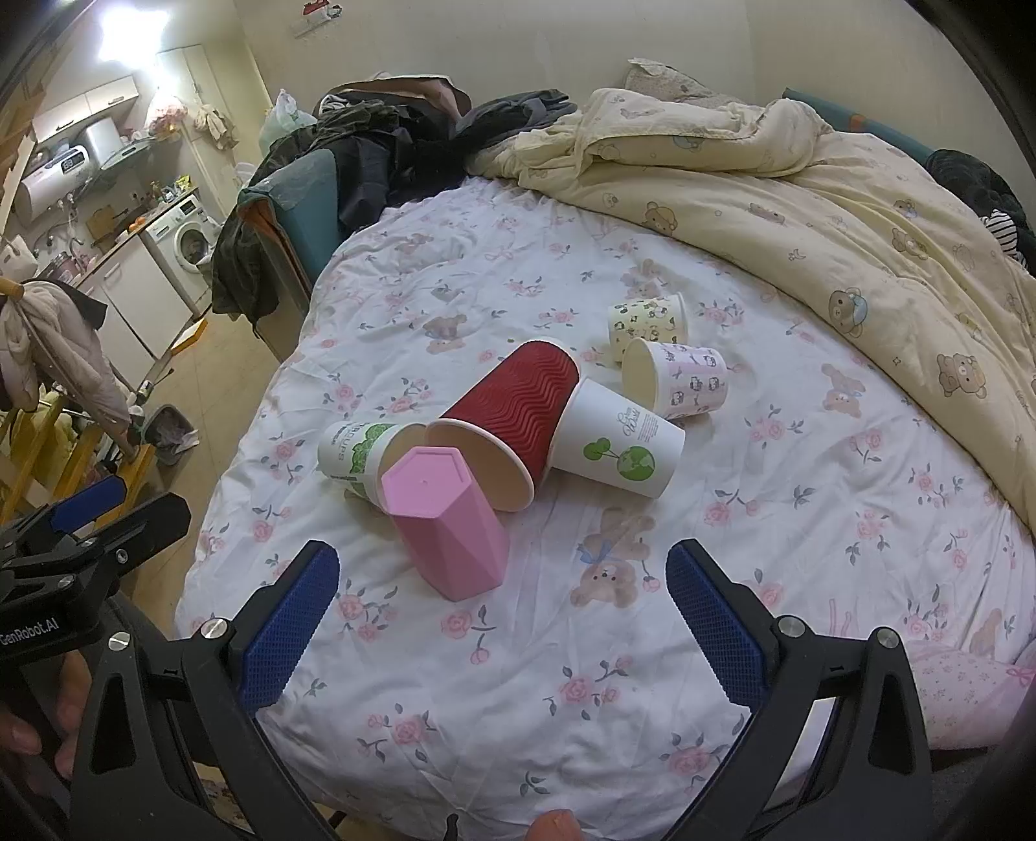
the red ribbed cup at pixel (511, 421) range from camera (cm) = 25.3
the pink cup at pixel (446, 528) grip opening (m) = 0.053
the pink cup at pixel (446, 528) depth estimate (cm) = 19.9
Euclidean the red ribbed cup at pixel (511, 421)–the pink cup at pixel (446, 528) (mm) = 85
